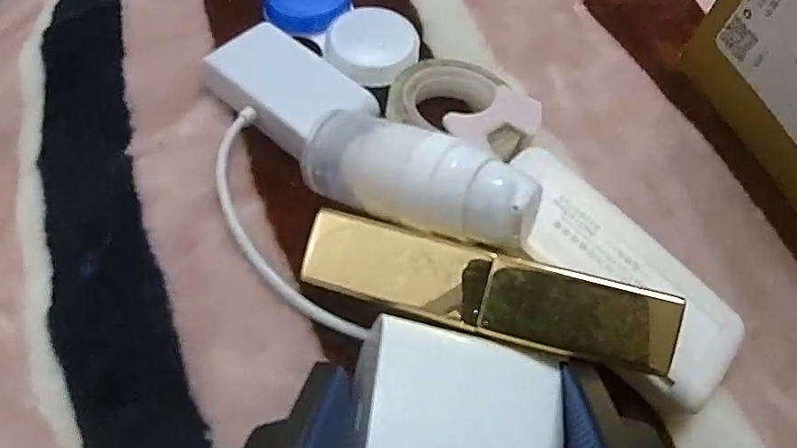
If the white adapter seen at (x=263, y=68) must leave the photo by the nearest side, which way does it travel, right or left?
A) left B) right
A)
Which of the white adapter seen at (x=263, y=68) or the white charger block seen at (x=457, y=441) could a straight wire from the camera reach using the shorter length?
A) the white adapter B) the white charger block
B)
If the arm picks up objects in order from the left of the image to the right, which does it grab first, the white adapter seen at (x=263, y=68) or the white charger block seen at (x=457, y=441)?
A) the white adapter B) the white charger block
A)
Were the photo printed and hung upside down on a wall, which of the white charger block seen at (x=457, y=441) or the white adapter seen at (x=263, y=68) would be seen nearer the floor?
A) the white charger block B) the white adapter
B)
